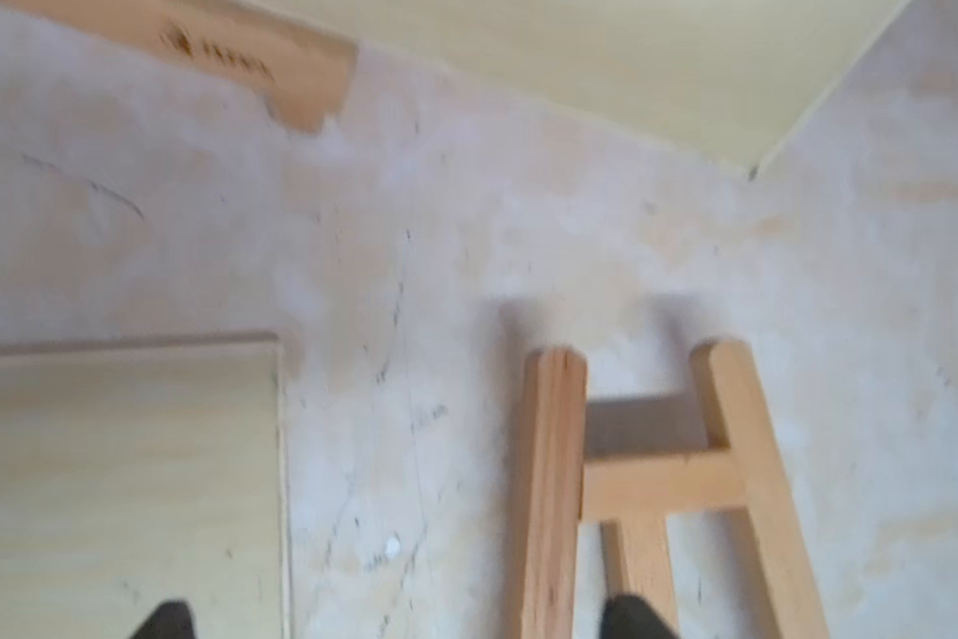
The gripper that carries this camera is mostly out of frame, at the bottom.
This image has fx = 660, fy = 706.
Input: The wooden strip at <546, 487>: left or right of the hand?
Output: right
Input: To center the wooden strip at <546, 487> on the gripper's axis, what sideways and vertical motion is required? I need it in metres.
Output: right 0.051 m / down 0.076 m
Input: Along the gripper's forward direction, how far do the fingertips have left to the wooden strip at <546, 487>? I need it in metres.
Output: approximately 0.105 m
